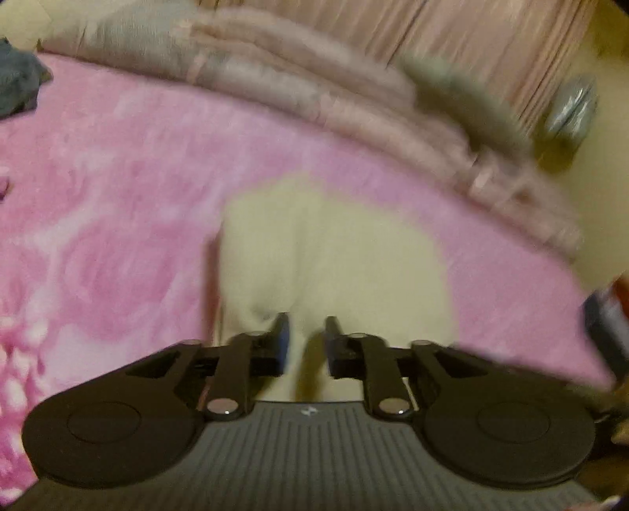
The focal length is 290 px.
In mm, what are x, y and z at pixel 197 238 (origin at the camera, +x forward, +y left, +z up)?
(229, 94, 14)

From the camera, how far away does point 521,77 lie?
1156 mm

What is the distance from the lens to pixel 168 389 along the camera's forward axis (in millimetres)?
62

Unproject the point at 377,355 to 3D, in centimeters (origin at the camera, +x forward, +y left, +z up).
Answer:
(8.8, -2.1, -3.2)

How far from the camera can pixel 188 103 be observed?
427mm

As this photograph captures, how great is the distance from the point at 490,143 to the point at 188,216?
28.62 inches

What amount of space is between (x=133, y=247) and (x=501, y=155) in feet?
2.68

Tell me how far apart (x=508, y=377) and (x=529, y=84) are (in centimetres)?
198.2

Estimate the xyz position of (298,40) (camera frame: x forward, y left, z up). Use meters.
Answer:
(0.489, 0.027, 0.445)

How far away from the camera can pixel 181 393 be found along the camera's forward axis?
66 millimetres

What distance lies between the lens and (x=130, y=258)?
186 millimetres

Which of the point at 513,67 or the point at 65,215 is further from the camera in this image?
the point at 513,67

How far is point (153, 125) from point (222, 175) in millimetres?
148

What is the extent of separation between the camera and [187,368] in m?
0.07

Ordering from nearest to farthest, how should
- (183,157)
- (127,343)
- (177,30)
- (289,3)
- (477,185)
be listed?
1. (127,343)
2. (183,157)
3. (177,30)
4. (477,185)
5. (289,3)

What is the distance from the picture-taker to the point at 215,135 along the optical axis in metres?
0.38

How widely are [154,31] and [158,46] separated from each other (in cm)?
4.8

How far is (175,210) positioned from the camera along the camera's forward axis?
24.1cm

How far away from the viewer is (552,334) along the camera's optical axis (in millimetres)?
378

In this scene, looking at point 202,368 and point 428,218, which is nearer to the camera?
point 202,368

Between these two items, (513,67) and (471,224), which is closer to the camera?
(471,224)

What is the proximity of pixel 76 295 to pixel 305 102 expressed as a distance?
1.685 feet

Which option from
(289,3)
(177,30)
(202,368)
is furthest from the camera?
(289,3)
